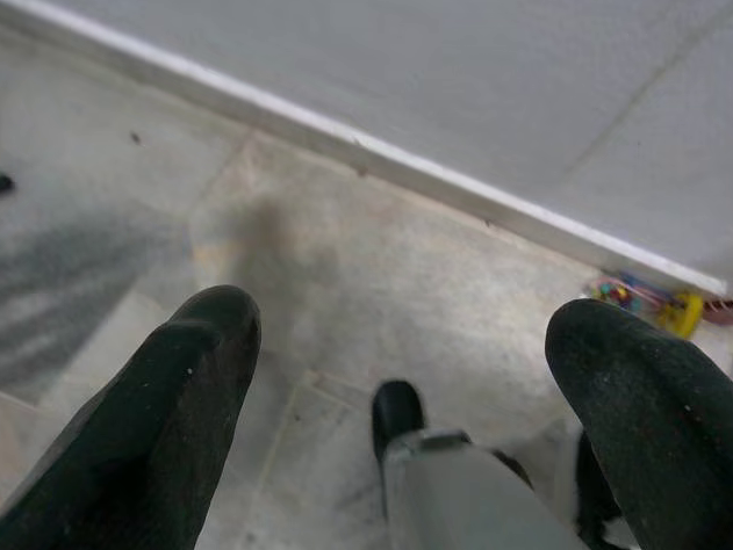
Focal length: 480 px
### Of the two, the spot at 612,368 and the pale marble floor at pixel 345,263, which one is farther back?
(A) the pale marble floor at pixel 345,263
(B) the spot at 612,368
(A)

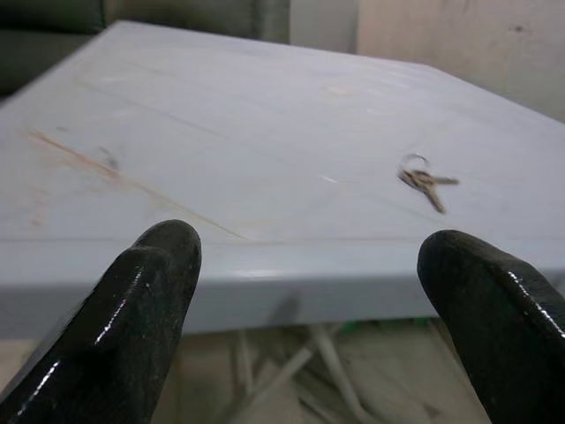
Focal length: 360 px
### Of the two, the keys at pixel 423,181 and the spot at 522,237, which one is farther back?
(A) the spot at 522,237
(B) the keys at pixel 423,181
(B)

